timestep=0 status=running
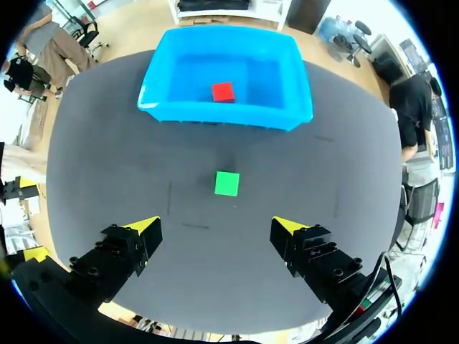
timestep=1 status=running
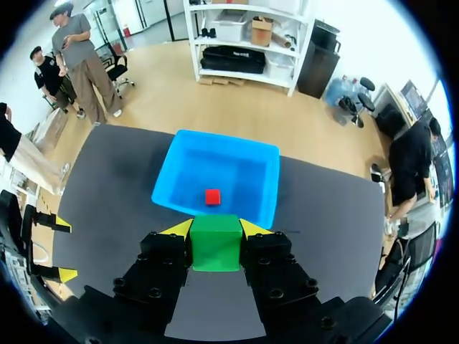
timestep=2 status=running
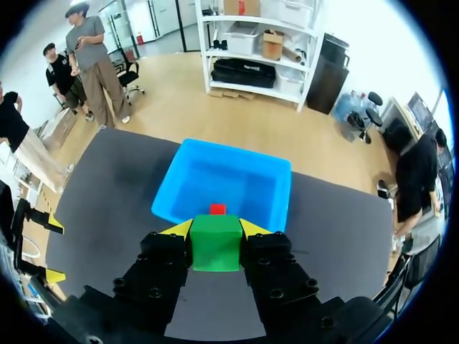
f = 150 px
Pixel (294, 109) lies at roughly 149.6 cm from the camera.
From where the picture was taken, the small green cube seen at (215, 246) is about 9.0 cm away.
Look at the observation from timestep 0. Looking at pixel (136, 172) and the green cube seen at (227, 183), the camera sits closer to the green cube seen at (227, 183).
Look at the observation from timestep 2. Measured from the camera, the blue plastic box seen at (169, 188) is 27.9 cm away.
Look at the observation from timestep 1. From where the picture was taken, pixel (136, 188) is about 34.8 cm away.
